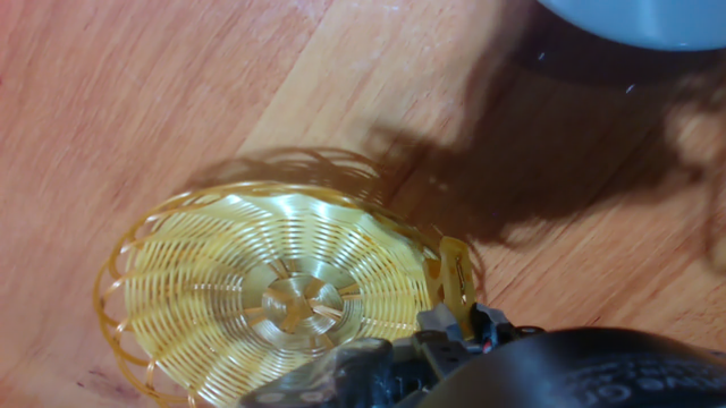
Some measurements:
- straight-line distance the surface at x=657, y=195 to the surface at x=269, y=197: 206 millimeters
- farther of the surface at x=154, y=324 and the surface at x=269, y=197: The surface at x=154, y=324
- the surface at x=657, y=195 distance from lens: 278 millimeters
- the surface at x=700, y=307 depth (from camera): 313 millimeters
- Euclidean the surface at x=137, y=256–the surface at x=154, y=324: 52 millimeters
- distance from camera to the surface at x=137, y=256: 286 millimeters
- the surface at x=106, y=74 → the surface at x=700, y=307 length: 365 millimeters
